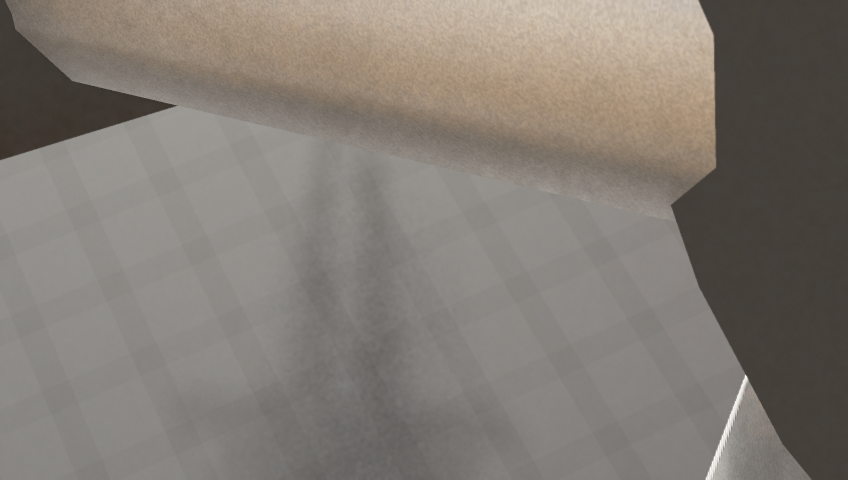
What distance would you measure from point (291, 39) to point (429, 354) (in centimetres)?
36.9

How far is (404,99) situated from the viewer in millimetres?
220

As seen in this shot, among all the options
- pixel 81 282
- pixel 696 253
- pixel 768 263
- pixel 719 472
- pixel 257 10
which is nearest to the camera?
pixel 768 263

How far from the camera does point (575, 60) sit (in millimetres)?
190

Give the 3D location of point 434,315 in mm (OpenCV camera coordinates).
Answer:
(4, 29, 602)

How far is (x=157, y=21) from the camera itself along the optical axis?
0.259 m

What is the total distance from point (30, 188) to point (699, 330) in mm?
269

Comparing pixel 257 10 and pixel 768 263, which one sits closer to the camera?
pixel 768 263

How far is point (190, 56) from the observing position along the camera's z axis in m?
0.257

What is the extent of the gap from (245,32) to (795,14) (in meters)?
0.110

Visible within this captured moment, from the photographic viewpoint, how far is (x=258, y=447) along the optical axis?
0.575 meters

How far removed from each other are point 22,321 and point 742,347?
0.450m

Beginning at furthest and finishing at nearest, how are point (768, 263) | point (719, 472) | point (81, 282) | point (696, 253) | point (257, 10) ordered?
point (81, 282) → point (719, 472) → point (257, 10) → point (696, 253) → point (768, 263)

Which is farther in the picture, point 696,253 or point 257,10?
point 257,10

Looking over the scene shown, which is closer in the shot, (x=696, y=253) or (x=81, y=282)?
(x=696, y=253)

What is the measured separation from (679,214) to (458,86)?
34mm

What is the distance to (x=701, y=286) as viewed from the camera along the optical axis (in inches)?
7.85

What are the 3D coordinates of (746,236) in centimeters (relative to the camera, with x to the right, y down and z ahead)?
(3.7, 0.0, 18.0)

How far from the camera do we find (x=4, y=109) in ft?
1.027

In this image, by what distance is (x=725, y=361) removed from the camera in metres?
0.593

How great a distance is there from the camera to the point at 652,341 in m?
0.597

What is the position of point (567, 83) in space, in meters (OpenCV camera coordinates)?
(0.018, -0.019, 0.193)

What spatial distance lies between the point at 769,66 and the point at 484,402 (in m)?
0.431
